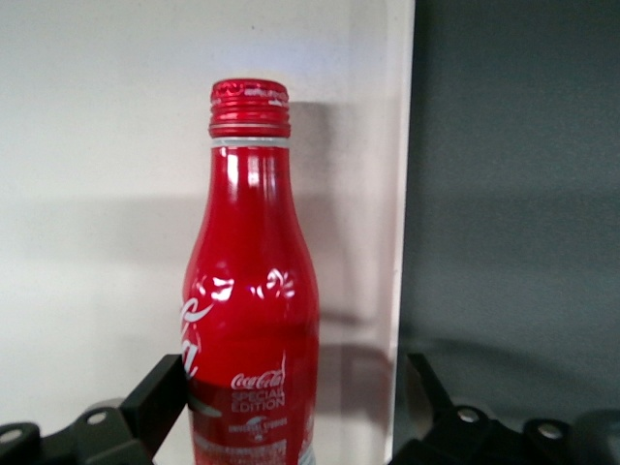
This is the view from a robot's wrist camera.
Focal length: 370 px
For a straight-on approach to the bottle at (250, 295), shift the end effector 1.1 cm to the left and 3.7 cm up.
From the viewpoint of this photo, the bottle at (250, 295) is 11.9 cm away.
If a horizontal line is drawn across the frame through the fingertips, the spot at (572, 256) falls above it.
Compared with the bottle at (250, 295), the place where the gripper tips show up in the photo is lower.
